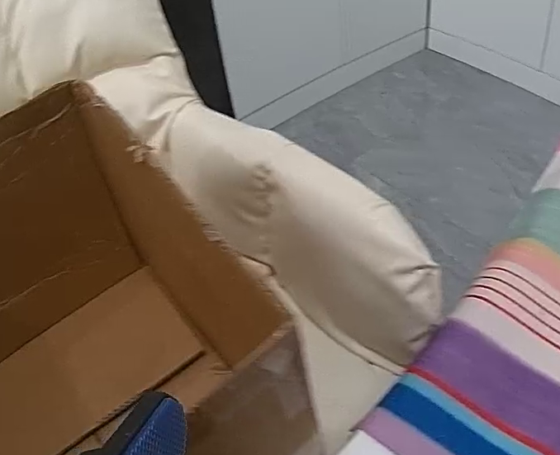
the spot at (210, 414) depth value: 0.18 m
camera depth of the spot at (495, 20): 1.31 m
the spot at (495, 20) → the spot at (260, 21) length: 0.70 m
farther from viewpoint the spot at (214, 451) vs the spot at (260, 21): the spot at (260, 21)
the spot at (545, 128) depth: 1.22 m
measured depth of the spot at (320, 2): 1.23 m
